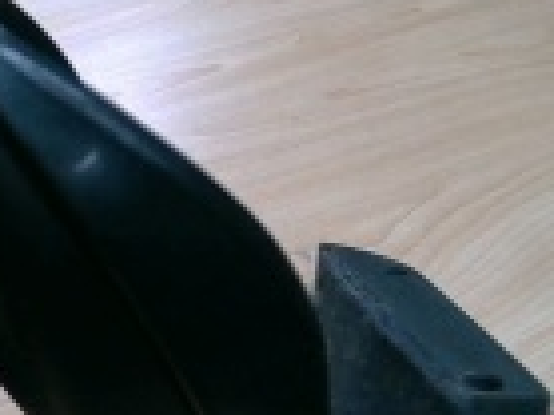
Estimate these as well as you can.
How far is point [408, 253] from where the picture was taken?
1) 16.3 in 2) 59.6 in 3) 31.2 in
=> 1
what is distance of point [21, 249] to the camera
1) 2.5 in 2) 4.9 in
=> 1
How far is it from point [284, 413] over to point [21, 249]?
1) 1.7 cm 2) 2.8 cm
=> 2
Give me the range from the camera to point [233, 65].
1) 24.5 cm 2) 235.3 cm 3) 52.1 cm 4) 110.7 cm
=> 3
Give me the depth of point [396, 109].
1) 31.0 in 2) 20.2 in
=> 2
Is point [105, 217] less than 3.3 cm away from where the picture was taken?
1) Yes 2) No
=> 2
